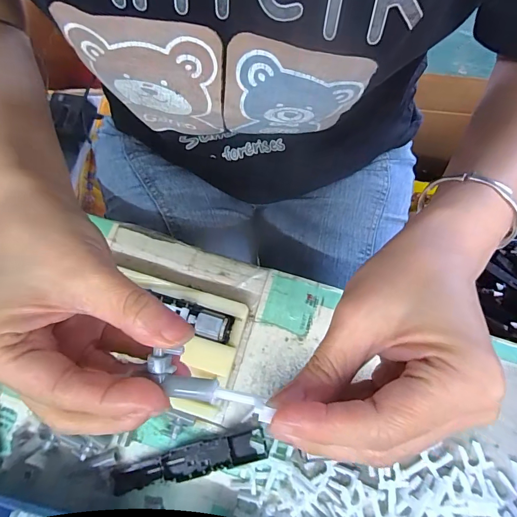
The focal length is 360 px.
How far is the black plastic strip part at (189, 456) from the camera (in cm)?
27.1
